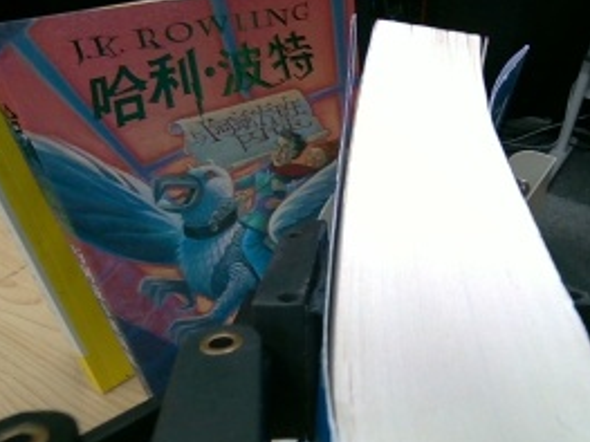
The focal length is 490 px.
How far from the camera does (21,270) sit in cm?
44.0

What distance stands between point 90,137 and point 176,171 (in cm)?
4.1

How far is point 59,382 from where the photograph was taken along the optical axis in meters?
0.348

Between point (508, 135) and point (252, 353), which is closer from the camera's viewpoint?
point (252, 353)

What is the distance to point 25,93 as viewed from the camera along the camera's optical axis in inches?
8.04

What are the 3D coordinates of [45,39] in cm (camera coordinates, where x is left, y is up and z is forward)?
(9.6, 7.1, 20.5)

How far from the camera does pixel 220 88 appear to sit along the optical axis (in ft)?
0.817

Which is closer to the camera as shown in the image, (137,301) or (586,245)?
(137,301)

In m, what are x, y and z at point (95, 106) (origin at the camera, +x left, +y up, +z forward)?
(0.083, 0.049, 0.221)

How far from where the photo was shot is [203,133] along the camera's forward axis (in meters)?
0.252

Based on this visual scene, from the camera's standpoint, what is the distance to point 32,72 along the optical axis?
0.205 m

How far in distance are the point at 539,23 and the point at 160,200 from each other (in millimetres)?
1659

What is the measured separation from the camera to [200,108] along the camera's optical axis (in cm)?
24.7

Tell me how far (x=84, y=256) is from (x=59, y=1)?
129.3cm

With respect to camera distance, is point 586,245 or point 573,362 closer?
point 573,362

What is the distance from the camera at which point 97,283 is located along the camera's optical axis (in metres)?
0.234
